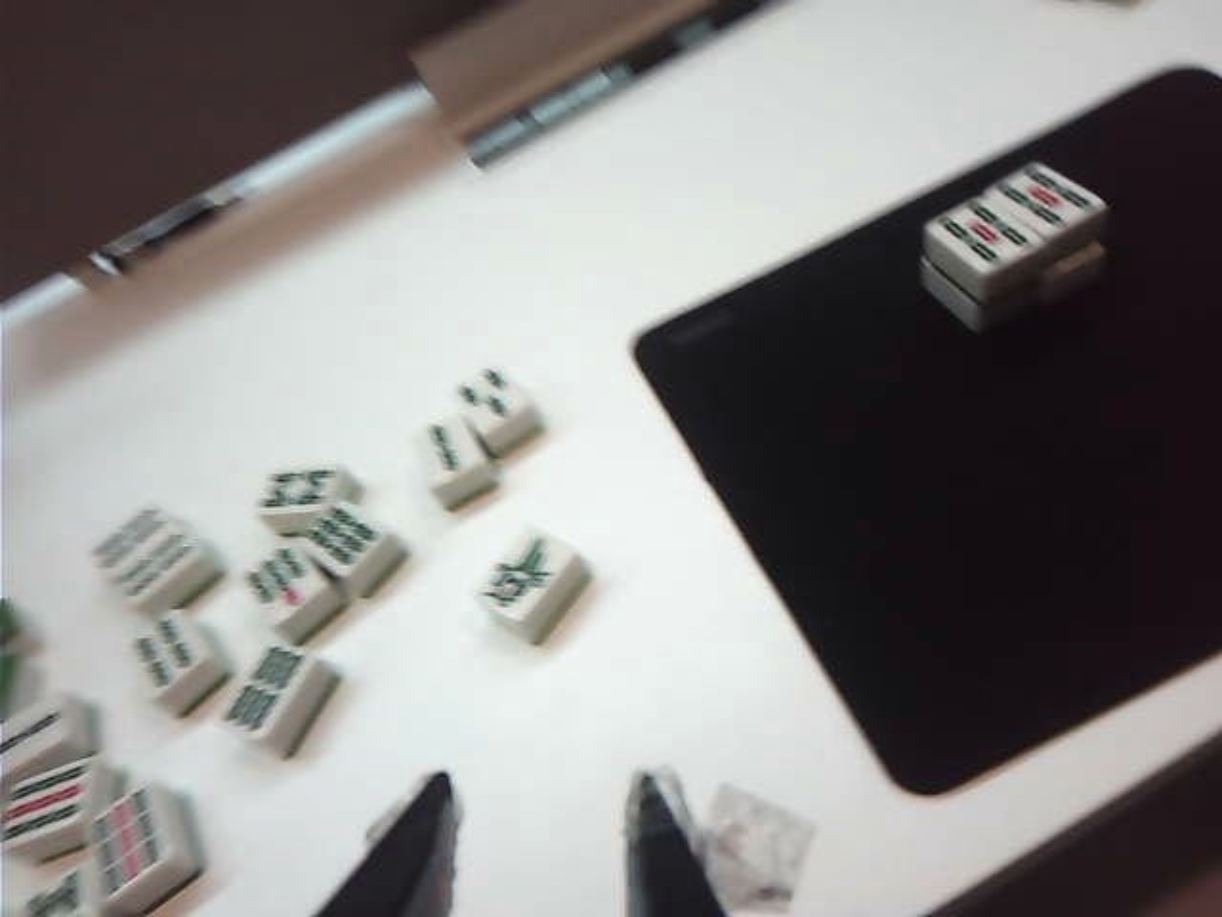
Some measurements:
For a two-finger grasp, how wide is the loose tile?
4.6 centimetres

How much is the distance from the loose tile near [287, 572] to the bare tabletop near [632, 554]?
17.3 centimetres

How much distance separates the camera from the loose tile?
43.0 centimetres

